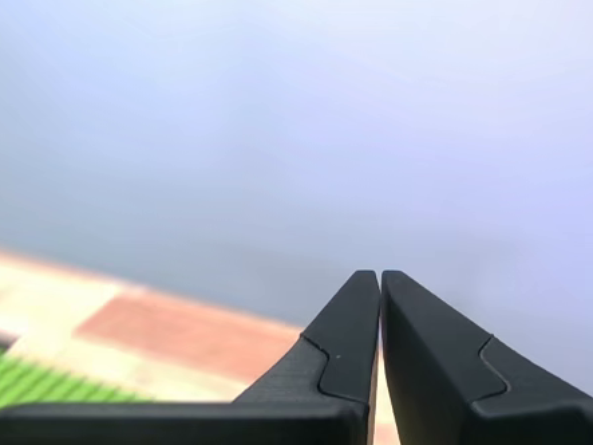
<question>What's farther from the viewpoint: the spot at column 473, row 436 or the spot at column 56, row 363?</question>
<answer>The spot at column 56, row 363</answer>
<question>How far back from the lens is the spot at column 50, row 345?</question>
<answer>0.518 metres</answer>
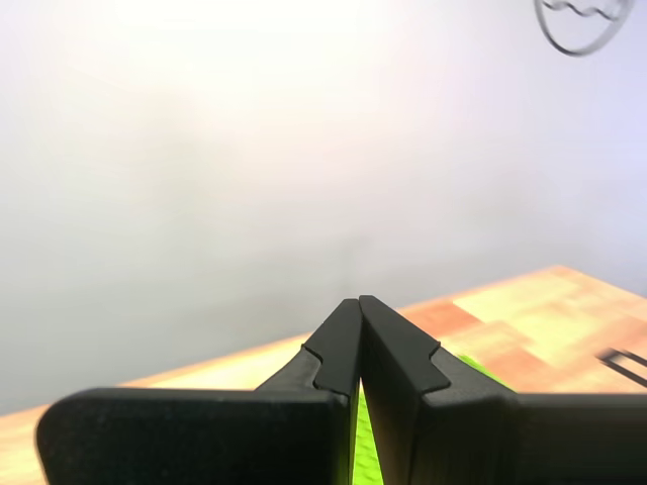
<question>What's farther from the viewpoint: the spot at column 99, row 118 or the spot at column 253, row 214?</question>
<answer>The spot at column 253, row 214</answer>
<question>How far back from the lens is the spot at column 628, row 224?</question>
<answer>1.951 metres</answer>
